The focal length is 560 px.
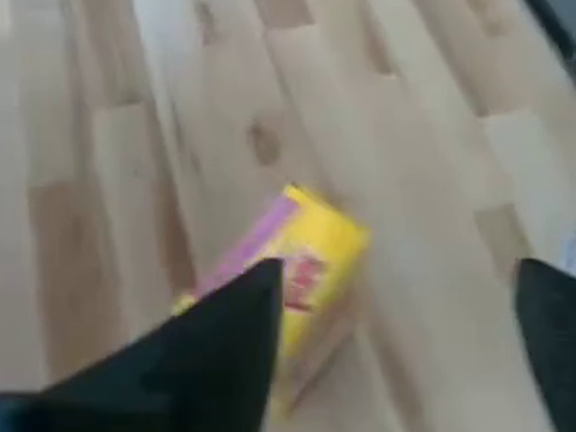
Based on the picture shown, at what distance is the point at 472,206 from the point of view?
1.214 ft

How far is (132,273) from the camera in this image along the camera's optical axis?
351 mm

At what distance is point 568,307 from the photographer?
0.266 ft

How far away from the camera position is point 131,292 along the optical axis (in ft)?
1.135

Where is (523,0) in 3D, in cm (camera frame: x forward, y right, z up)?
(45.7, 20.7, 18.9)

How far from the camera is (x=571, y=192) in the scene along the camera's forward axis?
375mm

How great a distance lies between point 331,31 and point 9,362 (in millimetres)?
315

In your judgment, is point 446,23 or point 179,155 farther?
point 446,23

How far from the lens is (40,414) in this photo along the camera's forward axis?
1.52 inches

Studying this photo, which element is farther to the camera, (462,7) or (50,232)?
(462,7)

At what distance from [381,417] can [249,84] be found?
247 mm

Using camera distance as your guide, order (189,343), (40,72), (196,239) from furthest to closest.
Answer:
(40,72) > (196,239) > (189,343)

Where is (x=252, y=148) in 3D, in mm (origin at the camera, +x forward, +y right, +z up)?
(390, -23, 47)

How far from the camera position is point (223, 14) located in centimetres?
44.4

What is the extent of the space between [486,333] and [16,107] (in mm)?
349

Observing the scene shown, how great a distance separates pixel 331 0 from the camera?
0.453 meters

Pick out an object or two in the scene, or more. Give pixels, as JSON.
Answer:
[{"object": "yellow box", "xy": [294, 280]}]

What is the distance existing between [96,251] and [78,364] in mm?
68
